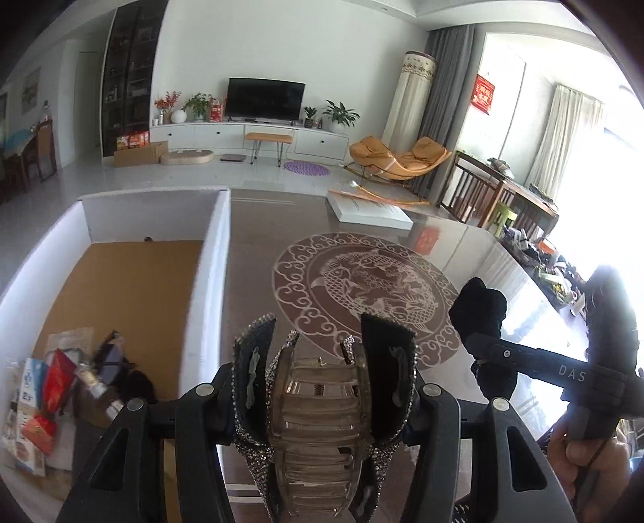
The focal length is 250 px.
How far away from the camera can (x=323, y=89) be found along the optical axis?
2.337 meters

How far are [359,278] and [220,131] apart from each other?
280.2 centimetres

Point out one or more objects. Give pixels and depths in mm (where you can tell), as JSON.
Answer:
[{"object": "dark TV", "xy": [265, 98], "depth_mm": 2306}, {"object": "white cabinet", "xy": [230, 136], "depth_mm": 2396}, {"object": "orange rocking chair", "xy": [396, 159]}]

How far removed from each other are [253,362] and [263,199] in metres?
0.556

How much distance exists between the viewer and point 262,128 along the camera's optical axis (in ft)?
7.895

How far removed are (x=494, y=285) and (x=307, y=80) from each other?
2977 mm

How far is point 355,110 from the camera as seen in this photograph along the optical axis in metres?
2.529

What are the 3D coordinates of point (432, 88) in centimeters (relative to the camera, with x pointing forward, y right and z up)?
(205.1, 139.0, 225.3)

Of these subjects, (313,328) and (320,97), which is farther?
(320,97)

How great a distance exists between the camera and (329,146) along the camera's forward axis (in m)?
2.670

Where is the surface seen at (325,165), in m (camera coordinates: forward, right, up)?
(2.716, 0.118, 1.327)

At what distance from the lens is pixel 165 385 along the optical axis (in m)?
0.215

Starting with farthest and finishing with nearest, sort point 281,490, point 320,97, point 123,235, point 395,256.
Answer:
point 320,97
point 395,256
point 123,235
point 281,490

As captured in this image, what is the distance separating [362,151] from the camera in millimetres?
2072

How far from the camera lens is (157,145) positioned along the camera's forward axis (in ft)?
6.770

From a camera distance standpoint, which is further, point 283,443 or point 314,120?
point 314,120

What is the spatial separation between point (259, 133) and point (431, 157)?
1.832 metres

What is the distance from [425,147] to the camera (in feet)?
6.990
